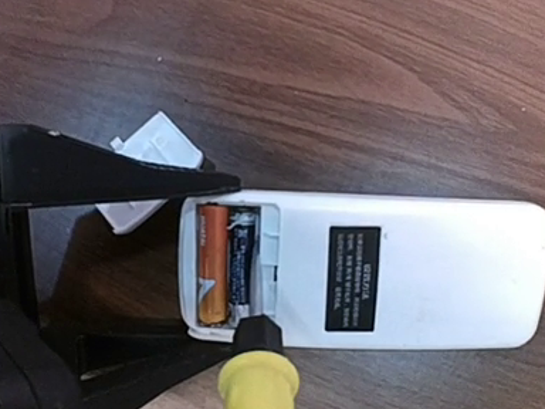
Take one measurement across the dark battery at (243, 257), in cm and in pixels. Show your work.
True size ≈ 3.4 cm
Edge pixels: (243, 208), (243, 306)
Apparent size = 306 − 208 = 98 px
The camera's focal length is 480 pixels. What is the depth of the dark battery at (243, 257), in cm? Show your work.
Distance = focal length × true size ÷ apparent size = 480 × 3.4 ÷ 98 = 16.7 cm
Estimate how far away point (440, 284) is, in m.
0.151
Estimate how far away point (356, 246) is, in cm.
15.3
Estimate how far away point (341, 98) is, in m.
0.202
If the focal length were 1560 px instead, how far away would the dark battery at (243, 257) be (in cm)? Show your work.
Distance = focal length × true size ÷ apparent size = 1560 × 3.4 ÷ 98 = 54.1 cm
